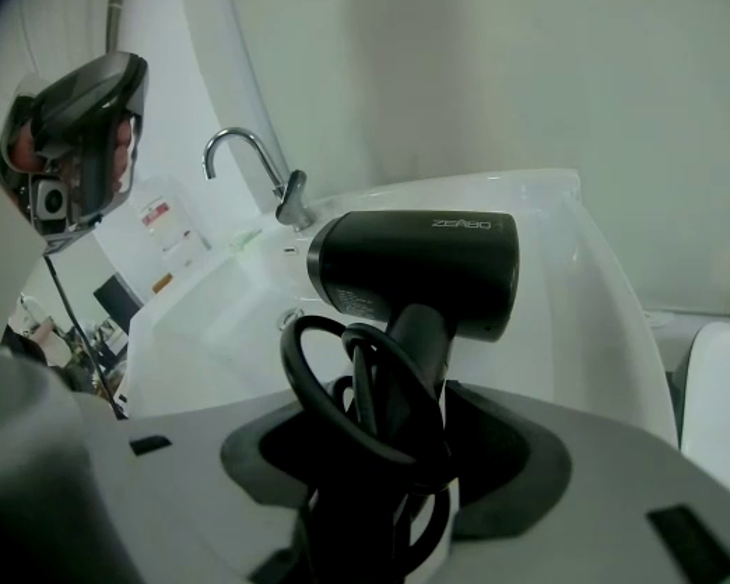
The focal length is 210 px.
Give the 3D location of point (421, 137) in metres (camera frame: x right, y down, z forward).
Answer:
(0.108, -0.317, 0.357)

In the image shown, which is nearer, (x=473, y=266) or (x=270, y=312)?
(x=473, y=266)

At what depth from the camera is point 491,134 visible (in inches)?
11.10

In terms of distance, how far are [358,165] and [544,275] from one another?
18.71 inches

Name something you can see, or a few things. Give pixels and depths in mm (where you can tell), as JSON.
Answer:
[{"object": "black hair dryer", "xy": [418, 270], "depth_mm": 102}, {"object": "chrome faucet", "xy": [292, 201], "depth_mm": 366}, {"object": "looped black cord", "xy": [357, 393]}]

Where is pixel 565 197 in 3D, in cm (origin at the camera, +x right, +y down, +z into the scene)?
(25.2, -11.8, 18.0)

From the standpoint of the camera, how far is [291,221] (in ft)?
1.314

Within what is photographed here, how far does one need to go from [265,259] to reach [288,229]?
4.14 inches

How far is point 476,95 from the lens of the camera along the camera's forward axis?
249mm

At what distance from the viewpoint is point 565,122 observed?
0.190 metres

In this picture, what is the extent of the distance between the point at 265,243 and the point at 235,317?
0.235m

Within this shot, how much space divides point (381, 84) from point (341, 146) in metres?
0.177

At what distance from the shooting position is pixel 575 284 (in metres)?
0.128

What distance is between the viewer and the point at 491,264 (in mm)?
89

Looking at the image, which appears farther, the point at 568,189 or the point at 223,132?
the point at 223,132

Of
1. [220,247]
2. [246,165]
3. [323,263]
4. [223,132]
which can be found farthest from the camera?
[220,247]

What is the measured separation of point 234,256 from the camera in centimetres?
58.3

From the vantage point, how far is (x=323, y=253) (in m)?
0.121
